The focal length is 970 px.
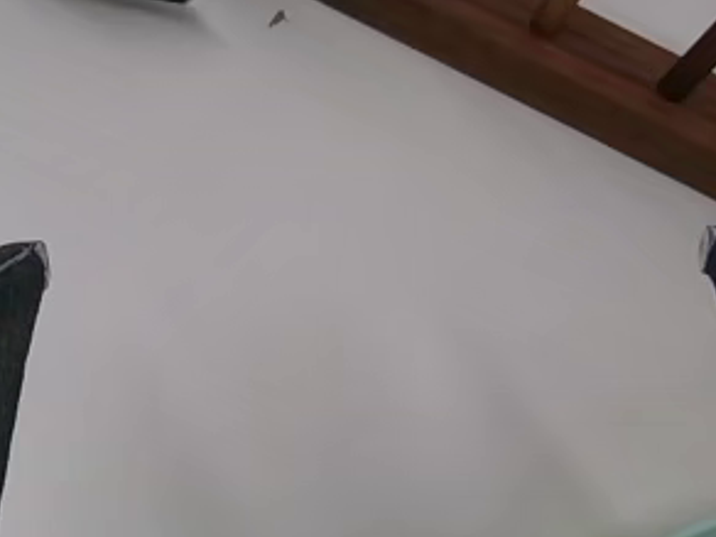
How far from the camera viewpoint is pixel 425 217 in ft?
0.817

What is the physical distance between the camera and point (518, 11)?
0.842ft

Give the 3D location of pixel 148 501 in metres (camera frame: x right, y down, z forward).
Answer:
(-0.046, 0.050, 0.213)

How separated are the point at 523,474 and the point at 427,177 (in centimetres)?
7.6

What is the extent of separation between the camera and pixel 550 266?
0.251m

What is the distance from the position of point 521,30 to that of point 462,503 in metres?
0.120

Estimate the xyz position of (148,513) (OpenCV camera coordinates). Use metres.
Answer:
(-0.045, 0.053, 0.212)

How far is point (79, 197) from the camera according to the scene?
233 mm

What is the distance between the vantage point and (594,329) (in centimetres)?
24.7

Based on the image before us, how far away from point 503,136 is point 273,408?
9.7cm

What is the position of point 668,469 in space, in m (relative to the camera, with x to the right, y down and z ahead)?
(0.072, 0.046, 0.236)

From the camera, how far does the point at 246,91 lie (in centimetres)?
25.1

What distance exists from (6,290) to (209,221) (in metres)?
0.147

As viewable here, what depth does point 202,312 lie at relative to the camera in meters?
0.230

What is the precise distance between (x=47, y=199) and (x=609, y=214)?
14.4cm

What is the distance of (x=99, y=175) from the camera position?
23.6 centimetres

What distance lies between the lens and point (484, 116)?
0.863 feet

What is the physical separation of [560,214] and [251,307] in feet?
0.279
